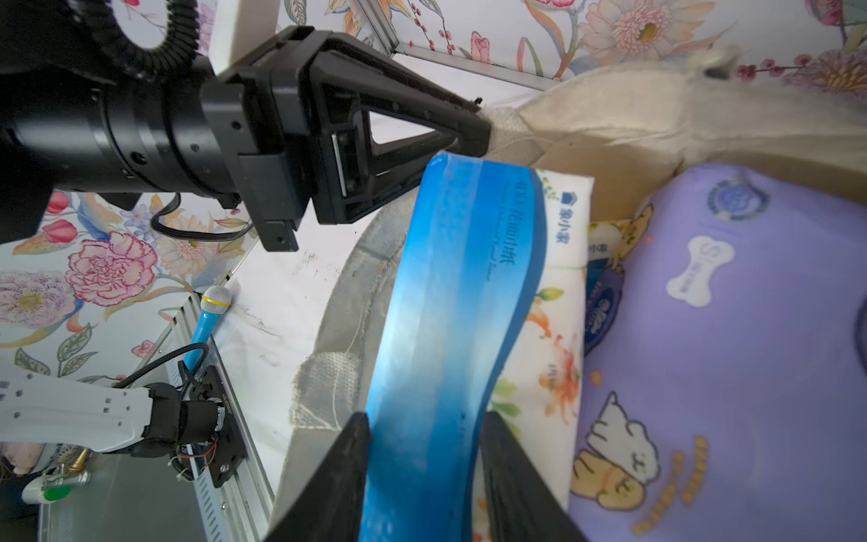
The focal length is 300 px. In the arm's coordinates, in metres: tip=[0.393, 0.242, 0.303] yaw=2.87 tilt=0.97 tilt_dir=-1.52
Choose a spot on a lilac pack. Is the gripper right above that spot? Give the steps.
Lilac pack: pixel (720, 446)
Spot straight below the gripper: (425, 433)
Gap right in the picture ≈ 0.080 m
Gap up in the picture ≈ -0.002 m
Picture right, in the arm's axes = (cos(yaw), sin(yaw)) = (cos(2.87), sin(2.87)) = (-0.963, 0.268)
Picture up, in the arm's axes = (-sin(yaw), cos(yaw)) = (-0.268, -0.963)
Move = gap right * picture right + gap up * picture up = 0.080 * (-0.963, 0.268) + (-0.002) * (-0.268, -0.963) = (-0.077, 0.023) m
Goal = tip + move = (0.393, 0.242) + (-0.077, 0.023) = (0.316, 0.265) m
Length of the move = sqrt((-0.077)^2 + 0.023^2) = 0.080 m
Lined up (within 0.02 m)? 0.080 >= 0.02, so no
